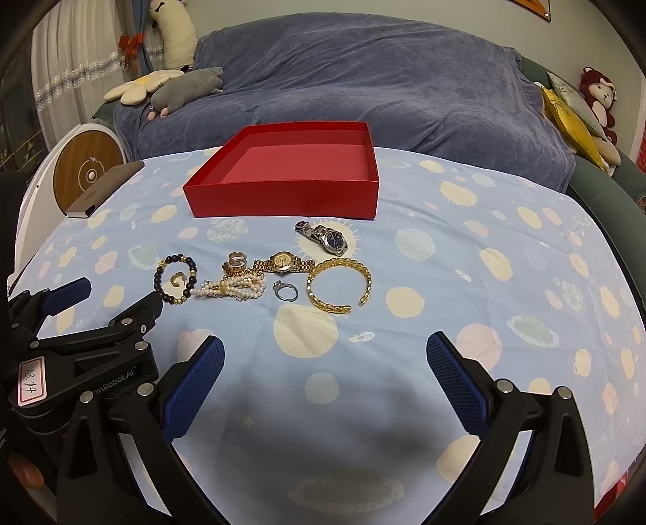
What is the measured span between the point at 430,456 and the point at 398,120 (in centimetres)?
89.1

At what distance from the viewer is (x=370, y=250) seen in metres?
0.25

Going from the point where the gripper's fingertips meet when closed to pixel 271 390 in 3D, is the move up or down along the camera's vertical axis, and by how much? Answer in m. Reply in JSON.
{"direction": "down", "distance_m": 0.055}

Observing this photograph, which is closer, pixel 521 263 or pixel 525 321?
pixel 525 321

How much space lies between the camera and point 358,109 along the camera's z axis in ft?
2.44

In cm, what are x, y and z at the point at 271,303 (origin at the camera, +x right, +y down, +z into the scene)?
(-4.5, 3.6, 21.0)

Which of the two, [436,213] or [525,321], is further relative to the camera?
[436,213]

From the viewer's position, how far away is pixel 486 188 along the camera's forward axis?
0.35m

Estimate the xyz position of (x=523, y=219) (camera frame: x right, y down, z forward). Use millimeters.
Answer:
(313, -67, 291)

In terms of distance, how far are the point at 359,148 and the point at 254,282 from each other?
1.105 feet

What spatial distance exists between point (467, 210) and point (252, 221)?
0.29 metres

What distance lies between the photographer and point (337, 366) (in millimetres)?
171

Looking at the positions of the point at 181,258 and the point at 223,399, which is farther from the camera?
the point at 181,258

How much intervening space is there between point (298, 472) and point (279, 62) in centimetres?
146.4

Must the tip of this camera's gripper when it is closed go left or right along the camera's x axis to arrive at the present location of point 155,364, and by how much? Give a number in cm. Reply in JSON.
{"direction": "left", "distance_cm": 7.9}

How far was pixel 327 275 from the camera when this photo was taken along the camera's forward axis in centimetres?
23.1

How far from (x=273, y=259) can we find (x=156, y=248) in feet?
0.55

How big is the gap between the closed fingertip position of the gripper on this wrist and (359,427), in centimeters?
7.9

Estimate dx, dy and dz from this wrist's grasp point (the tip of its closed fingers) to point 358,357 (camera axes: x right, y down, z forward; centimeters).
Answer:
(2.5, 3.5, 4.5)

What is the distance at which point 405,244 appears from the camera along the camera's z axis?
25.7 centimetres

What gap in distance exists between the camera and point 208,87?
38.74 inches

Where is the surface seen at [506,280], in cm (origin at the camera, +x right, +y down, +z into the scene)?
(19.9, 1.9, 21.7)

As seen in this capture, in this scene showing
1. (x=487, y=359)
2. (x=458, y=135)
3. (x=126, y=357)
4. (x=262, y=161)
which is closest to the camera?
(x=126, y=357)

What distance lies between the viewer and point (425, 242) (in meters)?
0.26

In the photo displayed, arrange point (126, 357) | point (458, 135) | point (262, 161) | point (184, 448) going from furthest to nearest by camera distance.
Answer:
point (458, 135)
point (262, 161)
point (184, 448)
point (126, 357)

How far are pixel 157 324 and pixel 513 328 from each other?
0.34 m

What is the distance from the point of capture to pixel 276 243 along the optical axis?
263mm
